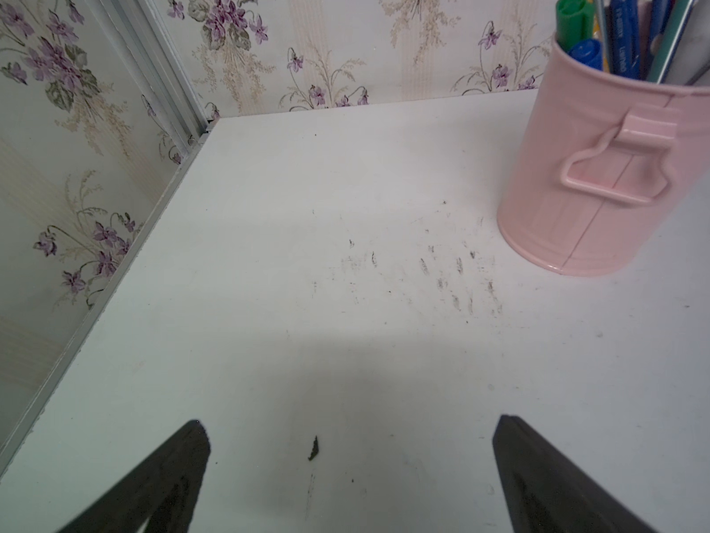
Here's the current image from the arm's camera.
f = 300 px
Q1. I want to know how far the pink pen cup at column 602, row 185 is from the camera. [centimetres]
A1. Around 14.7 centimetres.

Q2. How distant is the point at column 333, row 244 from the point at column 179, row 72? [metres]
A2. Somewhere around 0.353 metres.

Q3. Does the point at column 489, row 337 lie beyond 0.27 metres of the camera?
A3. No.

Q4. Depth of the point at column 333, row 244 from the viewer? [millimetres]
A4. 249 millimetres or so.

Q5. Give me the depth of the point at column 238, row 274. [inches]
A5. Its depth is about 9.6 inches.

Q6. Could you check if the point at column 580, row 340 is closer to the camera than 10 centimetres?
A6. No.

